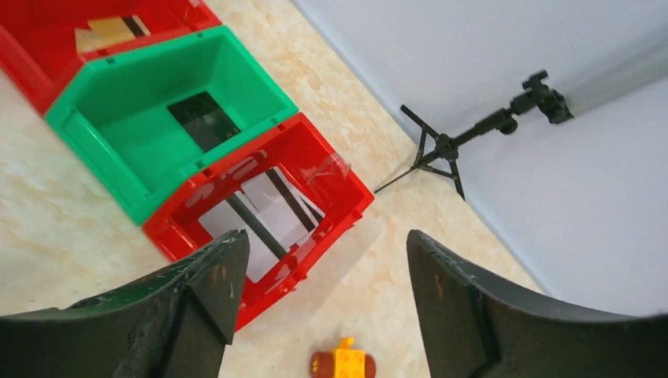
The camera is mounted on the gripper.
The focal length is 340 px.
Compare the depth of the spot at (83, 85) and the spot at (364, 333). Which is farther?
The spot at (364, 333).
distance from camera to the spot at (220, 79)? Roughly is fine.
Approx. 0.39 m.
What's the camera's distance to the spot at (620, 201)? Roughly is fine.
Approx. 0.44 m.
Who's closer to the camera, the spot at (350, 257) or the spot at (424, 37)?
The spot at (350, 257).
depth from camera for the spot at (410, 298)
Roughly is fine.
Approx. 0.42 m.
dist the spot at (364, 333) to the spot at (424, 37)? Roughly is fine.
Approx. 0.40 m.
distance the spot at (410, 298) and the spot at (83, 85)
Roughly is fine.
Approx. 0.40 m.
